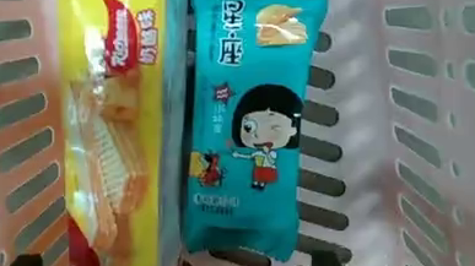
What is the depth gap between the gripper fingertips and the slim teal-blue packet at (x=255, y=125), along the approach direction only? 4.4 centimeters
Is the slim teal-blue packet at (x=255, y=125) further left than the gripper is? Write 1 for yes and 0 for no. 0
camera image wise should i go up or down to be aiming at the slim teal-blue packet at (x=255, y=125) up
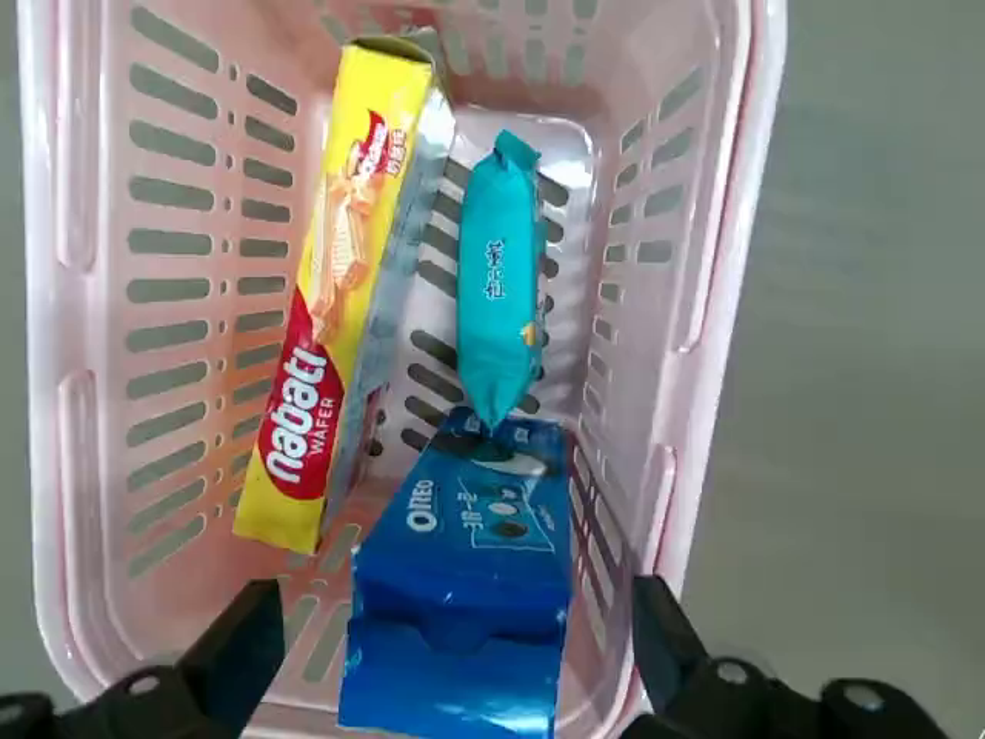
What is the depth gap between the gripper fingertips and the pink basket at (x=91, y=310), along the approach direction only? 3.4 centimeters
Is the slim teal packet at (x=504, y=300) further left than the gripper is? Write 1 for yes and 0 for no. 0
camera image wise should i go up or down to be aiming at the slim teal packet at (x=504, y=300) up
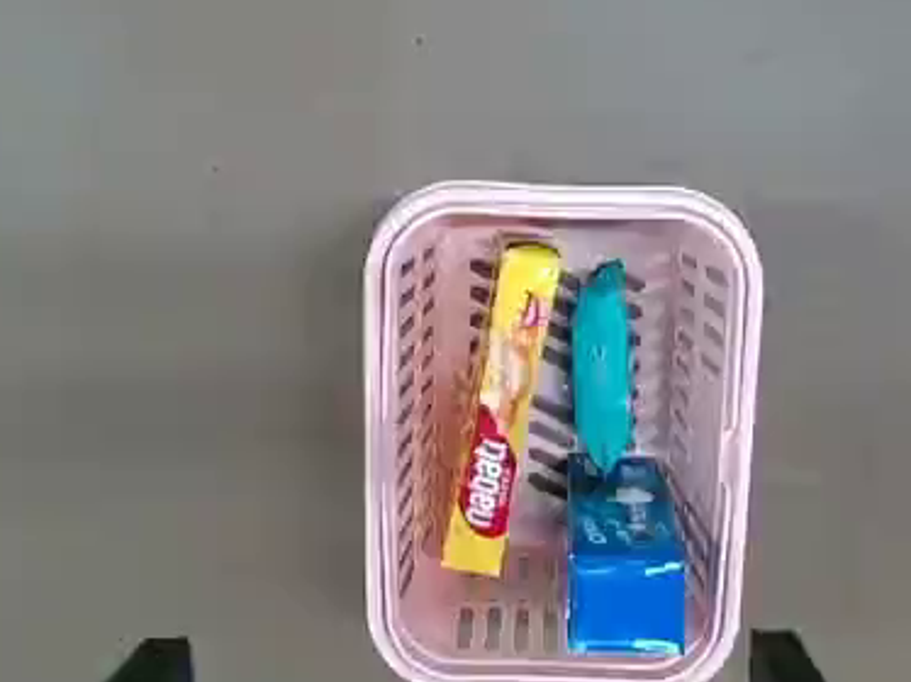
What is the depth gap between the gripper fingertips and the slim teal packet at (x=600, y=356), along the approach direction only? 43.3 centimeters
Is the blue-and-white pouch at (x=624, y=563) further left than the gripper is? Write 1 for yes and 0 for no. 0
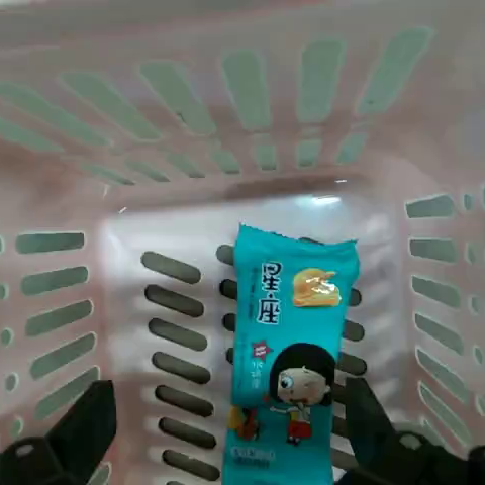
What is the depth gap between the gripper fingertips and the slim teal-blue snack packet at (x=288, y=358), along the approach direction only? 1.4 centimeters
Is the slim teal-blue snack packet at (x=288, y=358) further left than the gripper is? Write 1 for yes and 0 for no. 0
